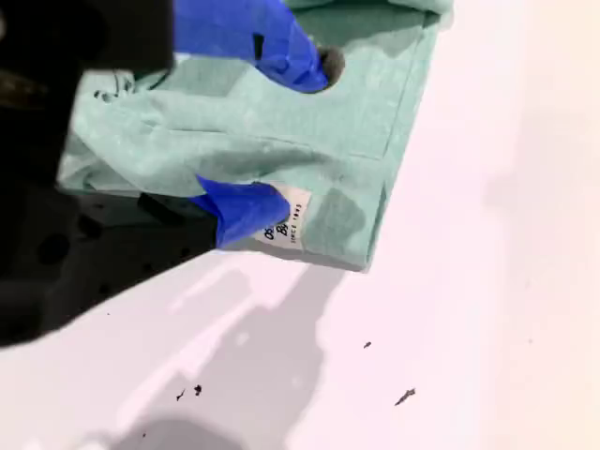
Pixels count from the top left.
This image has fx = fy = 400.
1. How much distance separates the camera from the surface at [525, 148]? (in cm)
roughly 15.2 centimeters
2. Let me know the depth of the surface at [164, 354]. (in cm)
roughly 15.0 centimeters
3. Is the surface at [553, 45] set back farther from the camera than the surface at [574, 269]? Yes or no?
yes
4. I need to know which of the surface at [512, 155] and the surface at [328, 413] is farther from the camera.
the surface at [512, 155]
